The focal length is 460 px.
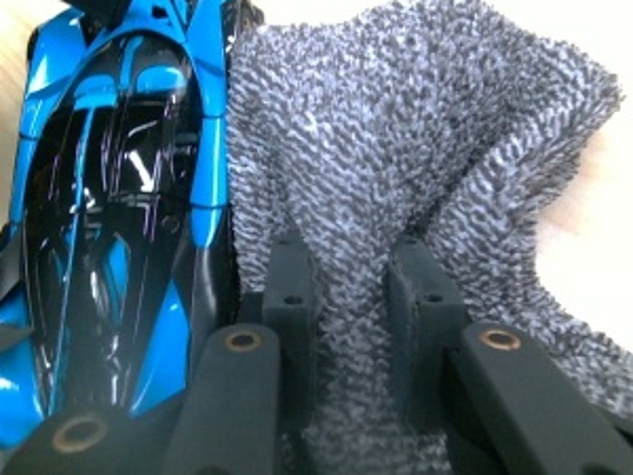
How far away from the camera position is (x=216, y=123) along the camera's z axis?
11.8 centimetres

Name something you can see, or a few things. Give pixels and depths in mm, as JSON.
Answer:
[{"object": "grey cloth", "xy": [406, 148], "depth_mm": 85}, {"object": "blue toy car", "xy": [110, 201], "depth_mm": 105}]

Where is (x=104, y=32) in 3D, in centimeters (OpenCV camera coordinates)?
(-6.3, -6.0, 13.3)

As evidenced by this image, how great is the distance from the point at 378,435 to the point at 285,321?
1.17 inches

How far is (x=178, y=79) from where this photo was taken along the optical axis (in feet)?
0.403

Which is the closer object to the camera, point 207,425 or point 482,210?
point 207,425

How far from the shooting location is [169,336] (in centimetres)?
9.7

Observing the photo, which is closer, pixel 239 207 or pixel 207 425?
pixel 207 425

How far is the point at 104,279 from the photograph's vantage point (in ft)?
0.333

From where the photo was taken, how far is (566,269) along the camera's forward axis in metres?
0.121

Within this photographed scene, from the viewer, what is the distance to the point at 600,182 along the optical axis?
12.7cm

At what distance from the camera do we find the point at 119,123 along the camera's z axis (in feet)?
0.362

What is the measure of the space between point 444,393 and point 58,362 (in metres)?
0.082

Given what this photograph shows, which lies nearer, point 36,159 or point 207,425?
point 207,425

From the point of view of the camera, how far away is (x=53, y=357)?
9.9 cm

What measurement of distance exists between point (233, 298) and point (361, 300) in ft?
0.107

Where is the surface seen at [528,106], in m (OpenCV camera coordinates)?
(0.043, -0.026, 0.094)

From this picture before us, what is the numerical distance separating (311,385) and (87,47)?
0.395 feet
